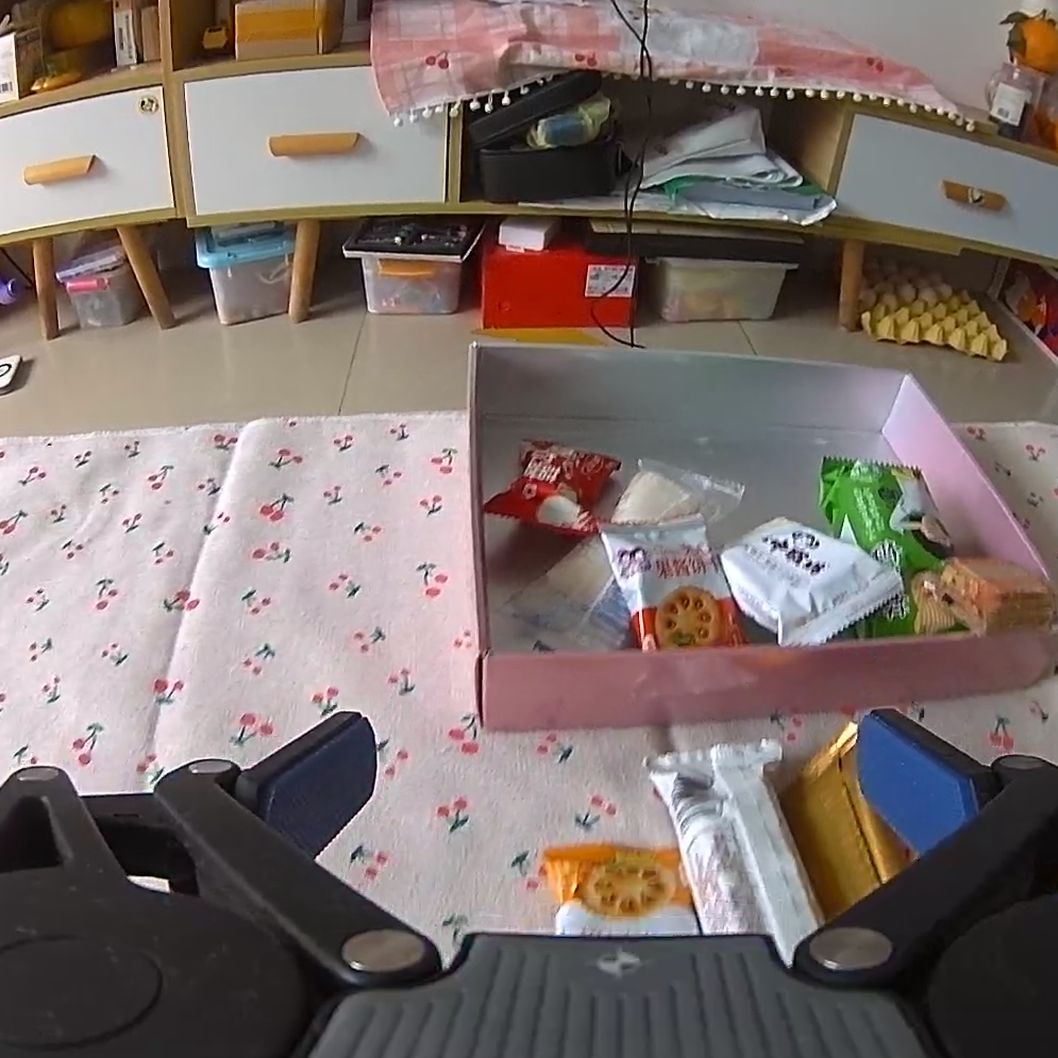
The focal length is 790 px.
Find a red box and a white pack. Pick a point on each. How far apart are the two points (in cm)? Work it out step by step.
Red box: at (556, 285), depth: about 109.5 cm
White pack: at (807, 575), depth: about 30.5 cm
Offset across the image: about 40.4 cm
Depth offset = 109.5 - 30.5 = 79.0 cm
Straight-line distance = sqrt(offset across the image^2 + depth offset^2) = sqrt(40.4^2 + 79.0^2) = 88.7 cm
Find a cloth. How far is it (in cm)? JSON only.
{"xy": [89, 575], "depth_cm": 30.5}
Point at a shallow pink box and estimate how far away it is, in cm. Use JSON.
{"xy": [772, 678], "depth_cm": 28.0}
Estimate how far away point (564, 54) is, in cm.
87.2
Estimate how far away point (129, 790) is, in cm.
23.7
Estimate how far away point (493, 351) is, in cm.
38.5
